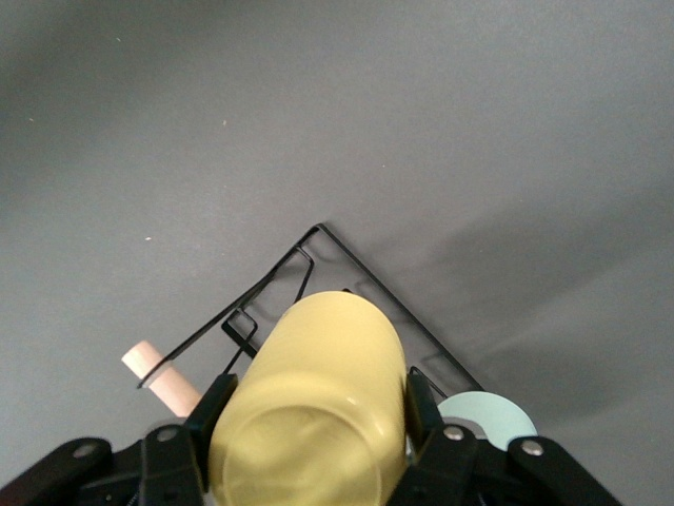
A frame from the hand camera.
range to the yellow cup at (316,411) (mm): 119
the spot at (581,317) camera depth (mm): 318
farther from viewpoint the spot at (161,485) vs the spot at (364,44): spot at (364,44)
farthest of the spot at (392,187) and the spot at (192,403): spot at (392,187)
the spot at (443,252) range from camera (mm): 325
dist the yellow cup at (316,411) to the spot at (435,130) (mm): 250
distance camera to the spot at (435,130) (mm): 309
